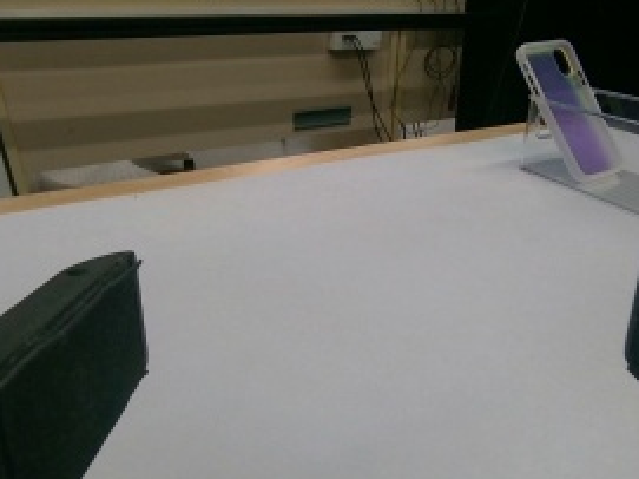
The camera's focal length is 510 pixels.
- Give me the range from the camera to point 371,473.
1. 380 mm
2. 51 mm
3. 194 mm
4. 99 mm
- 3
- Judge whether point 180,263 lies more than 200 mm away from the camera.
1. Yes
2. No
- 1
- What's the range from the camera to point 17,15?
1. 1175 mm
2. 811 mm
- 1
- Please report the distance between the lens and point 387,432.
1. 73 mm
2. 104 mm
3. 212 mm
4. 148 mm
- 3
- From this vantage point, how far off is point 112,241?
1. 185 mm
2. 365 mm
- 2
- Let me check the distance from point 371,473 to point 387,432. (Unit: mm) Roughly is fine.
- 22 mm.
- I want to know how far point 104,36 is from the camera.
1. 548 mm
2. 159 mm
3. 295 mm
4. 1018 mm
- 4
- how far away is point 453,1 from the camera in this shot
1. 3146 mm
2. 5896 mm
3. 1678 mm
4. 11052 mm
- 3
